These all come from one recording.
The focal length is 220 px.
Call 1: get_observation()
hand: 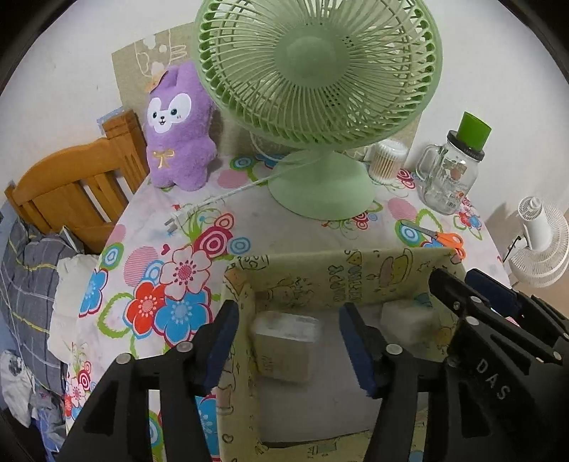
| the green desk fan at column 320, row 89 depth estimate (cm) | 13 |
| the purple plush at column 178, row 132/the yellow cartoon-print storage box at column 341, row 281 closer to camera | yellow cartoon-print storage box |
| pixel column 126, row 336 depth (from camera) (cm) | 19 |
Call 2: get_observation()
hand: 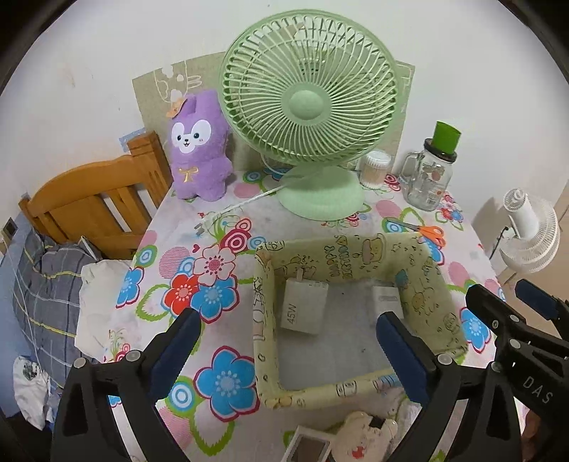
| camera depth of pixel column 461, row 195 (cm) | 52 |
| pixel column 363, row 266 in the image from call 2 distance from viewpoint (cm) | 26 |
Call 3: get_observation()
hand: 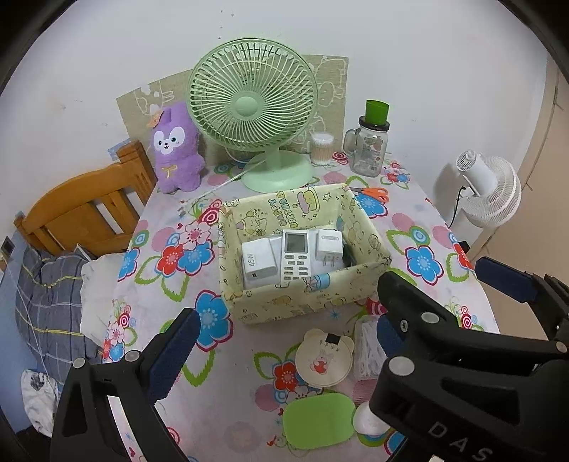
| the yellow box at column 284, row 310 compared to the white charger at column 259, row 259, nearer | yellow box |
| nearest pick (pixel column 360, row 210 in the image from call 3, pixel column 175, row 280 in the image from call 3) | pixel column 360, row 210 in the image from call 3 |
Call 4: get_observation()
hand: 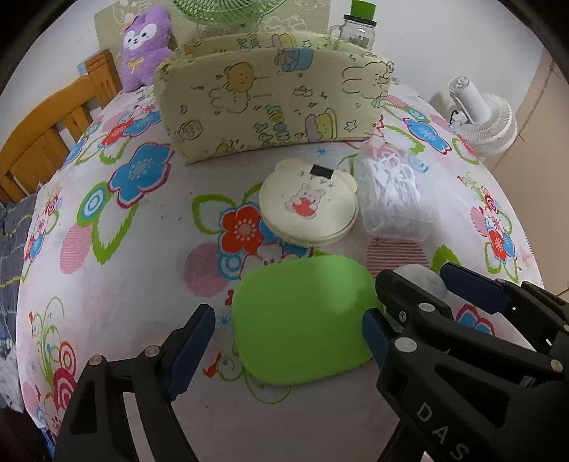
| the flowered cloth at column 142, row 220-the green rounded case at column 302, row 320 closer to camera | green rounded case |
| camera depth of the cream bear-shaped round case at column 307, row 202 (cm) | 15 |
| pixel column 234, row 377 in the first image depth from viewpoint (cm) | 11 |
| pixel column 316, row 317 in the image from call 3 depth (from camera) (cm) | 30 |
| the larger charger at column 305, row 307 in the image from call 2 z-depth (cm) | 23 |
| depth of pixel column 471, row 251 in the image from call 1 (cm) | 27 |
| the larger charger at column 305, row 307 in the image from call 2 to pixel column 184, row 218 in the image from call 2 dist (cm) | 30 |
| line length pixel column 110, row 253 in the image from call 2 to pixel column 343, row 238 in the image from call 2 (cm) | 91 |
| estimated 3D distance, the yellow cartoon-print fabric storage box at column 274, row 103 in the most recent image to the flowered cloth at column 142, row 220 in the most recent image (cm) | 14 |
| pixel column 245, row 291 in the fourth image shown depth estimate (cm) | 13 |
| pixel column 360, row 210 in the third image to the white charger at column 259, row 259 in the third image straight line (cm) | 16 |
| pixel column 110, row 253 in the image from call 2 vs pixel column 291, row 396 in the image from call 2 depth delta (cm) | 55 |
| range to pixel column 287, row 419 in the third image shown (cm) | 21 |
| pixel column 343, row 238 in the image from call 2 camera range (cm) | 23 |
